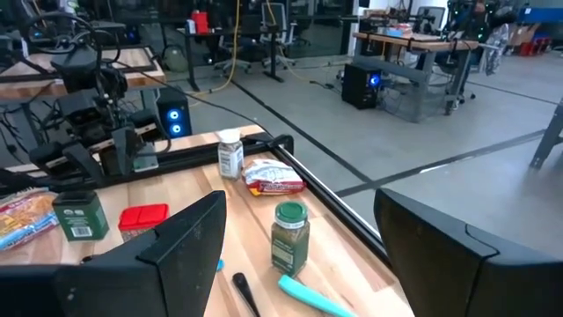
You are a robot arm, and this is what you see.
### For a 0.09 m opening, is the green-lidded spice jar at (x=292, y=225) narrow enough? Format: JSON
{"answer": true}

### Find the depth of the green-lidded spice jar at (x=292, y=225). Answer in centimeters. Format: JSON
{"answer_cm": 37.7}

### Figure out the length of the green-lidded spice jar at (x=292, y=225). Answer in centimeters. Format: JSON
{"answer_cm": 11.0}

